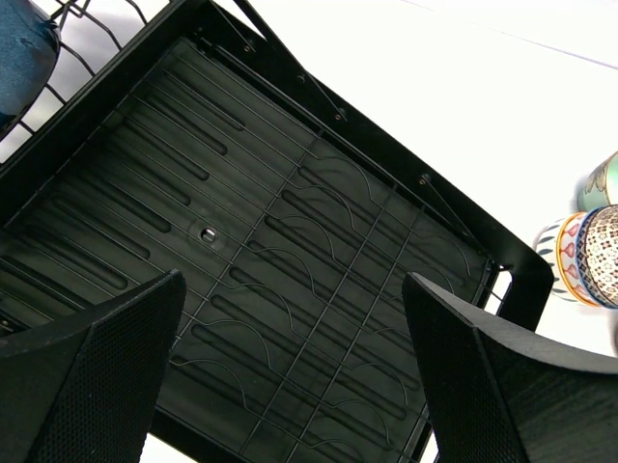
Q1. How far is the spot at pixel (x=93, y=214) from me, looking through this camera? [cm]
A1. The depth is 31.5 centimetres.

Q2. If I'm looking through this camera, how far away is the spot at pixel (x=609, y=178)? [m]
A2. About 0.458 metres from the camera.

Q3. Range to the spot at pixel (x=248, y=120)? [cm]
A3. It's roughly 36.7 centimetres from the lens.

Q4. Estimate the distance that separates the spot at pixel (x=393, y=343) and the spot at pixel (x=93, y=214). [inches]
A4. approx 11.8 inches

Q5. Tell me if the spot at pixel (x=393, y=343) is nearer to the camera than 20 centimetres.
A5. No

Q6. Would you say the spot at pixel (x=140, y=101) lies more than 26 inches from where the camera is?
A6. No

